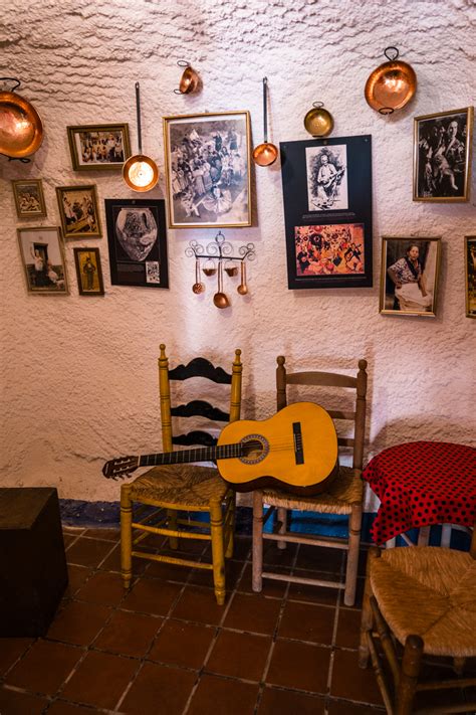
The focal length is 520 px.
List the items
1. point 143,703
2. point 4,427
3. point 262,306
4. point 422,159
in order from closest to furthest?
point 143,703 → point 422,159 → point 262,306 → point 4,427

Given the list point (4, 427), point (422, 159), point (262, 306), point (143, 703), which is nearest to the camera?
point (143, 703)

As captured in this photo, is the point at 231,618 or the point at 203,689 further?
the point at 231,618

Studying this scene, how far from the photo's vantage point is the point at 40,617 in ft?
7.55

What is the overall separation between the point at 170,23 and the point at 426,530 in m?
2.63

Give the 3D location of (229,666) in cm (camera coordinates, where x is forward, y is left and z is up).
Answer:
(214, 4, -126)

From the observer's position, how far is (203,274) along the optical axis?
2.81 metres

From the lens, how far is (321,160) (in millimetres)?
2514

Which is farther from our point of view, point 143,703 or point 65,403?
point 65,403

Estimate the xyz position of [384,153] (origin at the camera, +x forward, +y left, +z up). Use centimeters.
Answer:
(246, -69, 96)

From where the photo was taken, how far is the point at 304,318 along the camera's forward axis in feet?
9.05

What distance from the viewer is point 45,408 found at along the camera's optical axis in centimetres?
322

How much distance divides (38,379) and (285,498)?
1716 mm

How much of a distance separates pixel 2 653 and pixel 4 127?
8.21 feet

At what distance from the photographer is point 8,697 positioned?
203 cm

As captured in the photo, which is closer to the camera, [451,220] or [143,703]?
[143,703]

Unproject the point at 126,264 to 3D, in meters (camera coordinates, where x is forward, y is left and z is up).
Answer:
(2.88, 0.62, 0.51)

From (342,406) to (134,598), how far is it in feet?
4.70

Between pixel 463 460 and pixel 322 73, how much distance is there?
188cm

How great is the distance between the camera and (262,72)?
98.4 inches

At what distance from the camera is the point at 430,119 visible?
2297 mm

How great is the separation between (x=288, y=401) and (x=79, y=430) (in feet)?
4.29

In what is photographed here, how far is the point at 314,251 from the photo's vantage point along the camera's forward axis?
2627mm
